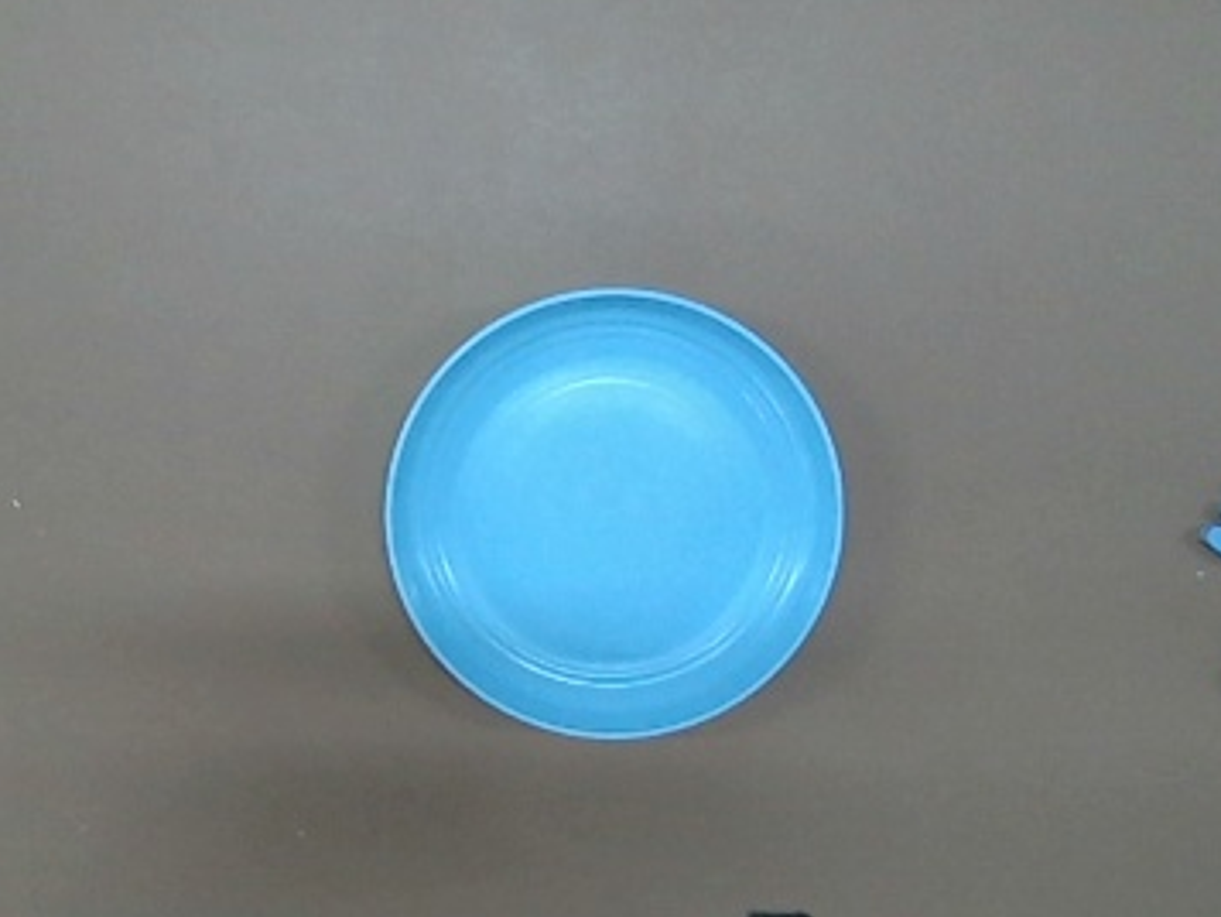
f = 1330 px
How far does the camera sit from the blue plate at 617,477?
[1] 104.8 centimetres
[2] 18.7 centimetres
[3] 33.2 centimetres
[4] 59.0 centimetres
[4]
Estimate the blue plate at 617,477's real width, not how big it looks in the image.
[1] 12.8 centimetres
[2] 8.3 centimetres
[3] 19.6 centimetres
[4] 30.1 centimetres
[3]
